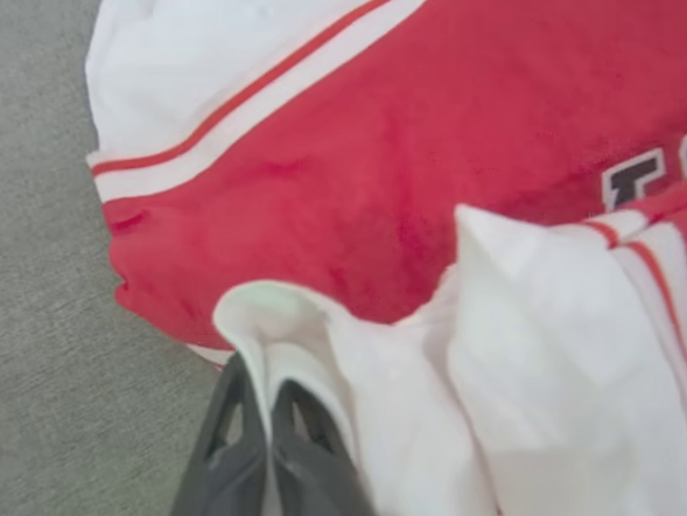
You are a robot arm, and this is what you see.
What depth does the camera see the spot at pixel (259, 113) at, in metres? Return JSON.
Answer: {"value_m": 0.188}
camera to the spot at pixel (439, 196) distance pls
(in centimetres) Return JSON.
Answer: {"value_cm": 18.0}
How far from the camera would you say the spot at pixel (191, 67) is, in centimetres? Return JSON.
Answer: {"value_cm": 19.8}
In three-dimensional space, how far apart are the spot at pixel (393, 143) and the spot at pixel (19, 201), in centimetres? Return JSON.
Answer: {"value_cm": 13.4}
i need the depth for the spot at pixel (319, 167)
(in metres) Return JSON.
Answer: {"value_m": 0.179}
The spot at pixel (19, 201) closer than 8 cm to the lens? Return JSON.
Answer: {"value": false}
